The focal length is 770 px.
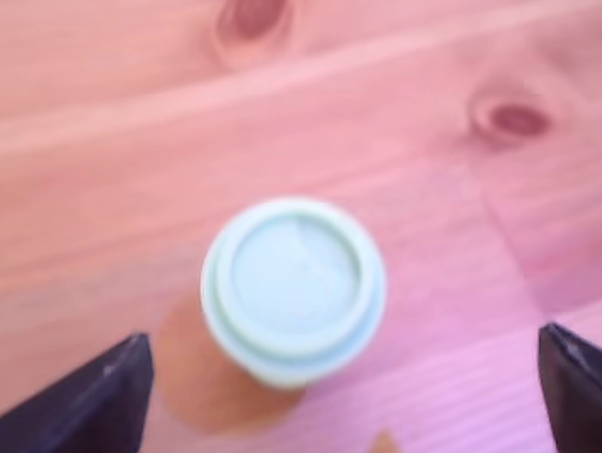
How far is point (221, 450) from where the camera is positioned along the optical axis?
0.180m

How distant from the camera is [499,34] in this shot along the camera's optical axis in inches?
9.18

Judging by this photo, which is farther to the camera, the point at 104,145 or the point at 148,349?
the point at 104,145

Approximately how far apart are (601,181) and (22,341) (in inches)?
6.24

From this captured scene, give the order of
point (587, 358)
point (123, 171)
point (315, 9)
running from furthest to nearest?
1. point (315, 9)
2. point (123, 171)
3. point (587, 358)

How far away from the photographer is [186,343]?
19.0 centimetres

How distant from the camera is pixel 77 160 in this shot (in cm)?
20.8

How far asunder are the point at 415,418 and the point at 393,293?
31mm

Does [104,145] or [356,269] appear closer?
[356,269]

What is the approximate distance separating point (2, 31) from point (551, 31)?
16.5cm

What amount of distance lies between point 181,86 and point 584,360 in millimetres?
144

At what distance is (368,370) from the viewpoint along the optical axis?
0.622 ft

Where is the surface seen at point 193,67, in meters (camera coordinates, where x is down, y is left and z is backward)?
(-0.047, 0.032, -0.222)

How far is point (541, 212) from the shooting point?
20.9 cm

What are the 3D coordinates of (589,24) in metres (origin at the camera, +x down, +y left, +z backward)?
(-0.063, -0.090, -0.237)

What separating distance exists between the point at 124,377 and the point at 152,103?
4.63 inches

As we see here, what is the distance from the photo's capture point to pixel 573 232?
0.208m

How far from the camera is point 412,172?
0.212 metres

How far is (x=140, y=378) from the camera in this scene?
0.123 meters

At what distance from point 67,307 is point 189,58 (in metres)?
0.080

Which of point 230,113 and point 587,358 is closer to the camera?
point 587,358

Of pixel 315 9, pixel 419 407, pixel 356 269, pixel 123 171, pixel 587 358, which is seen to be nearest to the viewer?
pixel 587 358

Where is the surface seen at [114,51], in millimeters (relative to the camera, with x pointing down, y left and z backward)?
(-51, 54, -223)
